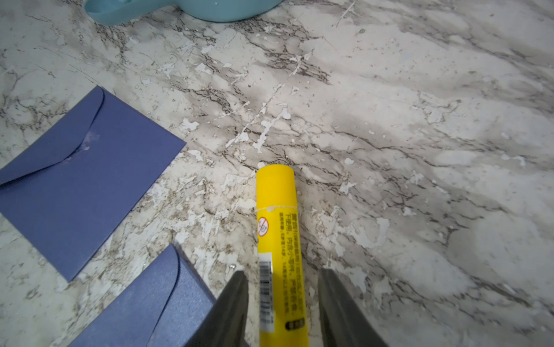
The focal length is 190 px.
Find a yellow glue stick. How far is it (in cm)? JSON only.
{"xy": [283, 323], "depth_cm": 8.6}
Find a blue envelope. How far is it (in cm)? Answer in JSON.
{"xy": [78, 180], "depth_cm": 14.7}
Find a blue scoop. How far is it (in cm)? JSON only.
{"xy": [110, 12], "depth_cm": 16.3}
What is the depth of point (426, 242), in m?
0.125
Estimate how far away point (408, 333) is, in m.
0.108
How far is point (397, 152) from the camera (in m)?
0.148
